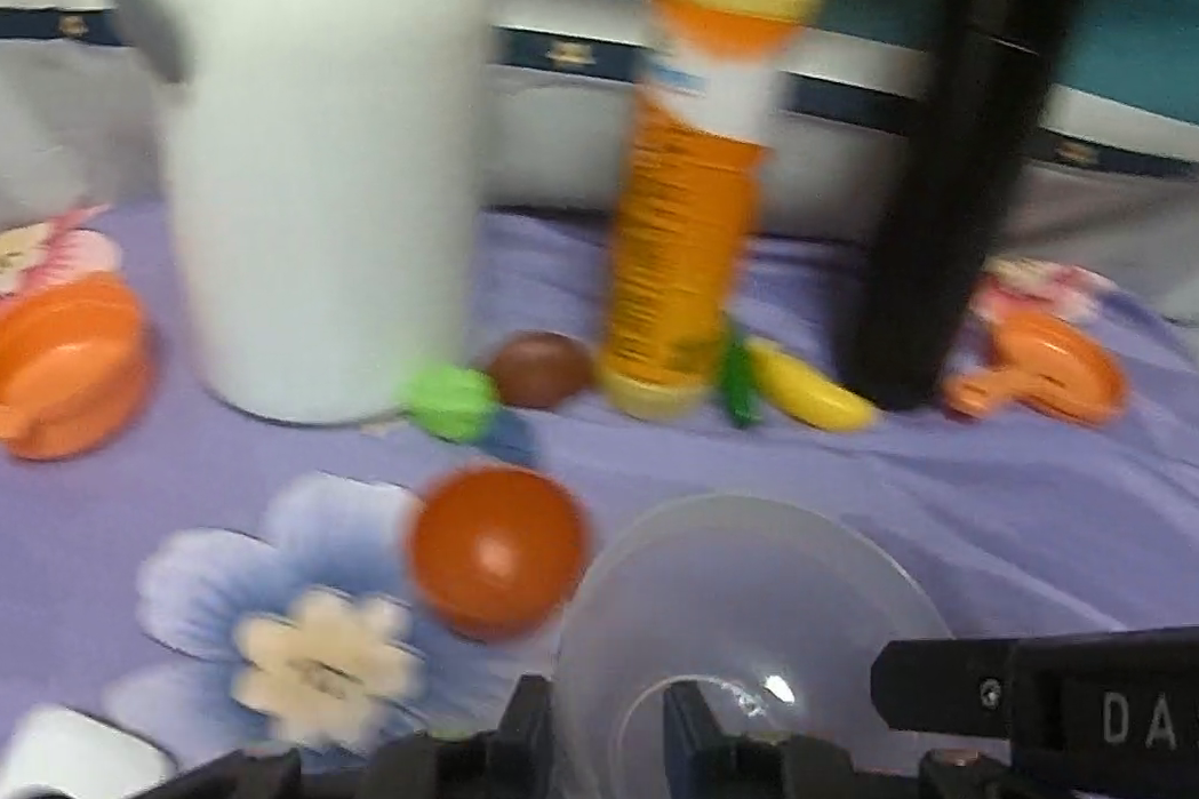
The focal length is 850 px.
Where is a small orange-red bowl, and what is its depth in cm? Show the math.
Location: (497, 546)
Edge pixels: (498, 464), (498, 641)
Span in pixels = 641 − 464 = 177 px
Physical span ≈ 6.4 cm
Distance from the camera = focal length × physical span / span in pixels = 850 × 6.4 / 177 = 30.7 cm
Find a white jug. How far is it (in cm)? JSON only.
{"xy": [329, 104], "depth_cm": 26.0}
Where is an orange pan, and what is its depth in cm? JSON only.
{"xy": [1049, 373], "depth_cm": 45.9}
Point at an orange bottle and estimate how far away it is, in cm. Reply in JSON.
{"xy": [701, 138], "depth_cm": 28.5}
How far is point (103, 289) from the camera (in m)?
0.353
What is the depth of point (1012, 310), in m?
0.477
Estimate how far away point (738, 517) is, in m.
0.163
